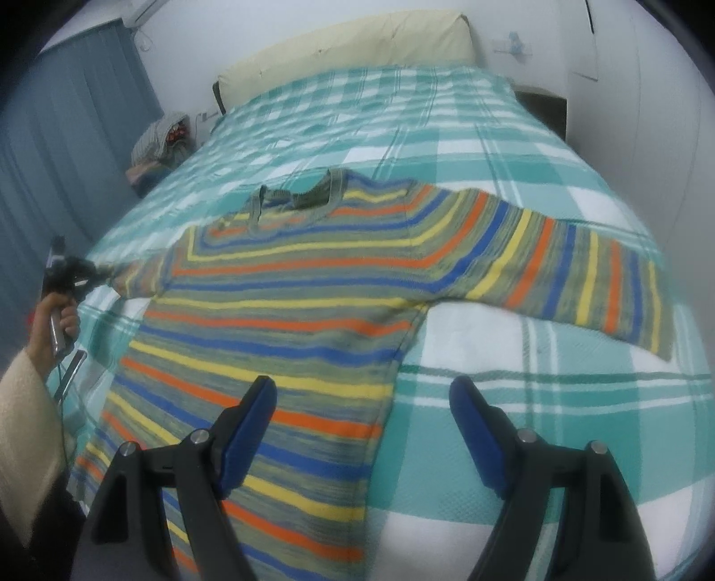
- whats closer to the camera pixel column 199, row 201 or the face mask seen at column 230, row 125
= Not in frame.
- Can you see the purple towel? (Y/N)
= N.
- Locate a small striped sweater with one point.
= column 286, row 303
